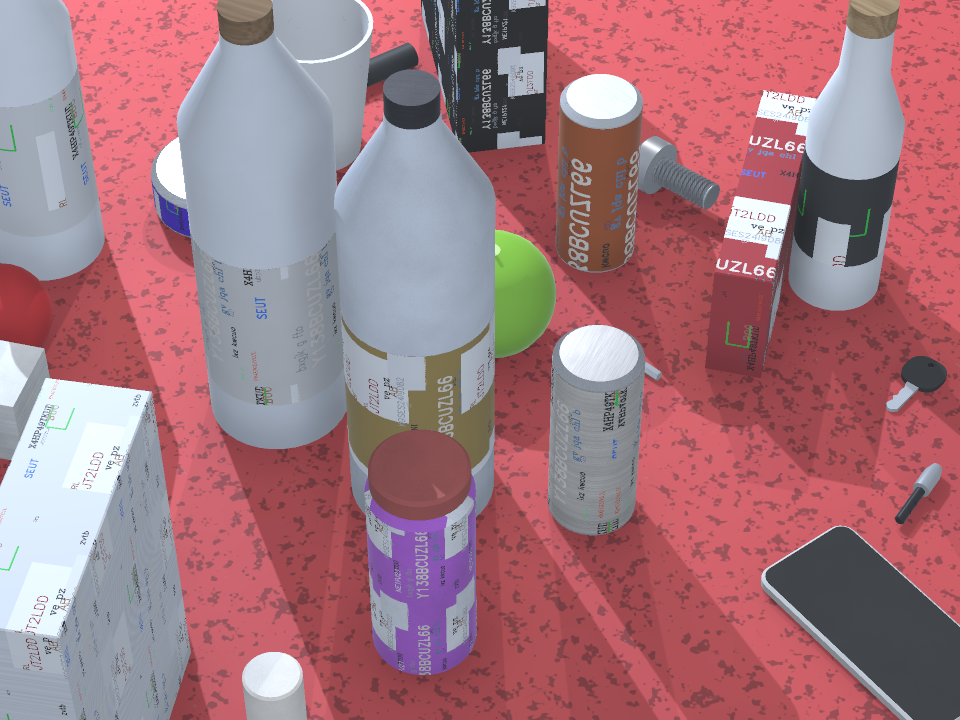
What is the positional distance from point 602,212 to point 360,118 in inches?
8.04

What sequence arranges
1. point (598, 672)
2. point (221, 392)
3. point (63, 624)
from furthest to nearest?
point (221, 392)
point (598, 672)
point (63, 624)

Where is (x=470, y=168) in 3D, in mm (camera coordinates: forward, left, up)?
(1252, 5, 103)

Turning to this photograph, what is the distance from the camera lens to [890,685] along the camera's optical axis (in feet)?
4.336

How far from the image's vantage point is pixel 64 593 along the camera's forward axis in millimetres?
1098

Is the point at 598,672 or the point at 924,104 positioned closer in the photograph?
the point at 598,672

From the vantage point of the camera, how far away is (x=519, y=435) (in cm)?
146.6

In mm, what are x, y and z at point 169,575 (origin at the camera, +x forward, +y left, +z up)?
(1274, 169, -117)

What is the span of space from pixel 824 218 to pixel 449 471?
1.225 ft

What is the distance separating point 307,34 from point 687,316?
33.7cm

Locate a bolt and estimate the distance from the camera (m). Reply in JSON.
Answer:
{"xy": [672, 174], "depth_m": 1.598}

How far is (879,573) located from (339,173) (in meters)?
0.495

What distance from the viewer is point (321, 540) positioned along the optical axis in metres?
1.407

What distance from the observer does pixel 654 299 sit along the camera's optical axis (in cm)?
155.0

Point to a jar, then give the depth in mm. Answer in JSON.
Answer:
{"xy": [421, 551], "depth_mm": 1251}

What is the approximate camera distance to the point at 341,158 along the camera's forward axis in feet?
5.358

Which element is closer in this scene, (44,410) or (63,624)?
(63,624)

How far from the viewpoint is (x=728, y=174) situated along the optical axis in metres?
1.637

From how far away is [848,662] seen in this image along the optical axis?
1.334 metres
